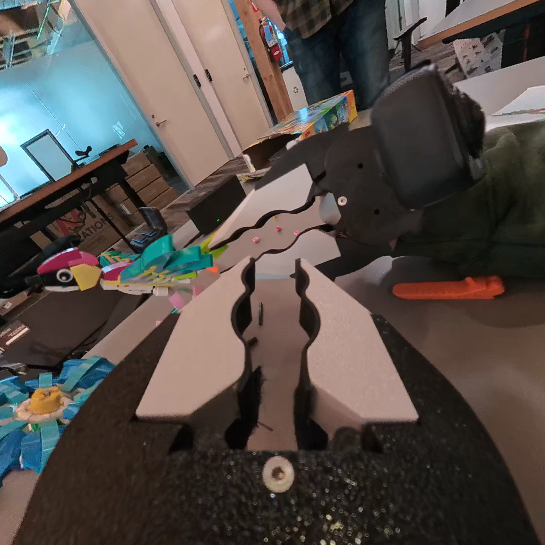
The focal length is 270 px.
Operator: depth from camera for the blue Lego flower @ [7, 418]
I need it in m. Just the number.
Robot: 0.167
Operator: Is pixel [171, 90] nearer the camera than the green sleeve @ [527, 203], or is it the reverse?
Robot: green sleeve @ [527, 203]
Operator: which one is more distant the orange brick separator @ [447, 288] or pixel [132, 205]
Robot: pixel [132, 205]
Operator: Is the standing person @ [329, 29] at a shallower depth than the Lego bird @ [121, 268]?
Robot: No
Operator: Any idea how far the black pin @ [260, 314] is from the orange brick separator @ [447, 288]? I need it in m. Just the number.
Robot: 0.169
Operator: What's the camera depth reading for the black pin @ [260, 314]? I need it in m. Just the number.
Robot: 0.280
